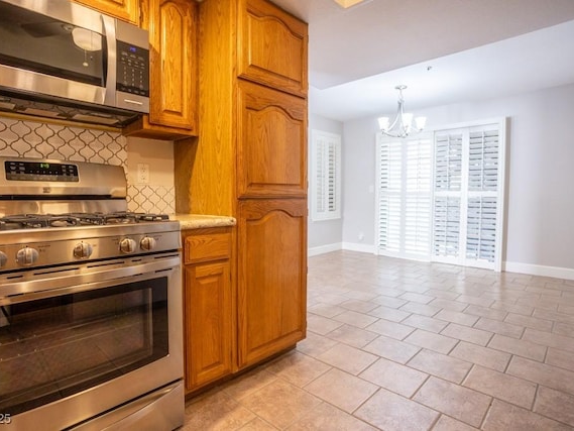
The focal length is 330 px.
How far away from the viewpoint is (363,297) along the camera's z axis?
3629 mm

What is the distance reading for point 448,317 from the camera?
3069 mm

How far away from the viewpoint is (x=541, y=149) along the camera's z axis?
4511 millimetres

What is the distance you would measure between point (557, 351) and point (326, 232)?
4.00m

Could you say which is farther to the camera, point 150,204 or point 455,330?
point 455,330

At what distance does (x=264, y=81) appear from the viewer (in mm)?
1958

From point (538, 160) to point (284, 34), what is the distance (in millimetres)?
4176

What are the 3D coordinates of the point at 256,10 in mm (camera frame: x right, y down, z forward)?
(-175, -1168, 1894)

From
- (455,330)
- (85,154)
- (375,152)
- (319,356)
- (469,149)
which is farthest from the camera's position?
(375,152)

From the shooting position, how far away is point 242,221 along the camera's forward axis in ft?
6.16

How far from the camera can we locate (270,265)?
2.05 meters

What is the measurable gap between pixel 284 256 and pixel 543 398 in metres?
1.61

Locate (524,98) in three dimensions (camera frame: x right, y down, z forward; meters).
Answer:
(3.19, -1.58, 4.60)

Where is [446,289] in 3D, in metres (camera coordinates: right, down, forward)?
(1.87, 0.86, 3.97)

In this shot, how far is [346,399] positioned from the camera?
71.6 inches

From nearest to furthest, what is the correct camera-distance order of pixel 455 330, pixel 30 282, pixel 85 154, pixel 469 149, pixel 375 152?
1. pixel 30 282
2. pixel 85 154
3. pixel 455 330
4. pixel 469 149
5. pixel 375 152

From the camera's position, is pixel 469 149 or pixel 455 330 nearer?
pixel 455 330

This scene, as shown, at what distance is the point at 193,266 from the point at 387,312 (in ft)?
7.11

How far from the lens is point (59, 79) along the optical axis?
1.42m

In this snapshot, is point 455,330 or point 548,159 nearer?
point 455,330

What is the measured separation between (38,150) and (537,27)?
319cm

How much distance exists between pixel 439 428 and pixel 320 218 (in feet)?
14.6

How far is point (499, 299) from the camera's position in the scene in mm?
3591
